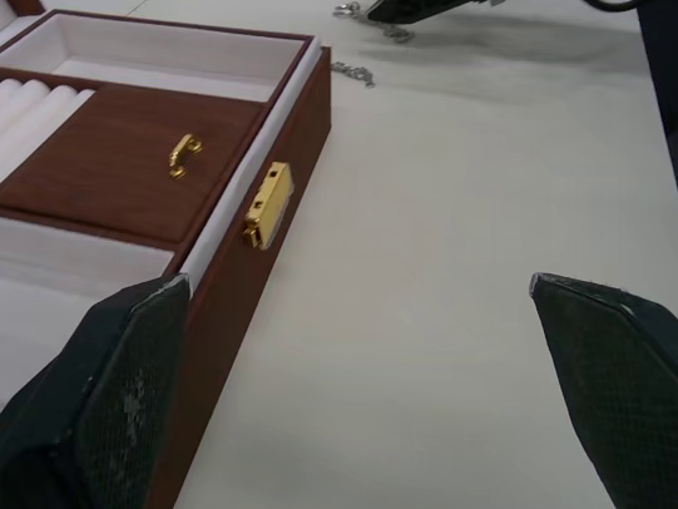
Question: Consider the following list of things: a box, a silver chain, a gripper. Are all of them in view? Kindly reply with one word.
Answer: Yes

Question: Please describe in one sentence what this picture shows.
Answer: An open brown box with white-lined compartments and gold-coloured fittings rests on a pale surface, with silver chain visible behind it and two dark gripper fingers in the foreground.

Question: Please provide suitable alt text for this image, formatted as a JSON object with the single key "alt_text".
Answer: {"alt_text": "A brown box with a white interior and gold-coloured hardware on a pale surface, seen between two dark gripper fingers."}

Question: What is the true 3D distance from the point at (270, 204) to the spot at pixel (242, 213)? Answer in millimeters.
Answer: 13 millimeters.

Question: Quick one: depth of the spot at pixel (166, 138)? Answer in millimeters.
Answer: 184 millimeters.

Question: From this vantage point, how far off is the point at (270, 204)? Answer in millimeters.
Answer: 179 millimeters.

